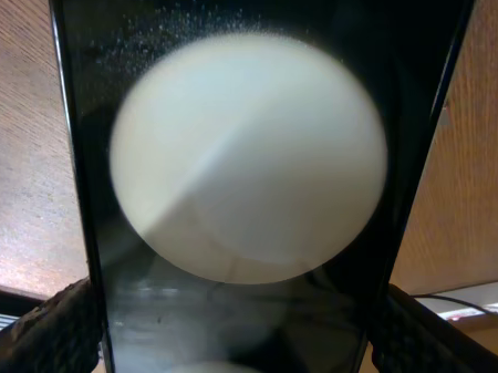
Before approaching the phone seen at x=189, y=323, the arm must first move 1.3 cm to the left and 0.3 cm down.
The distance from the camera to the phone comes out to 9.2 cm.
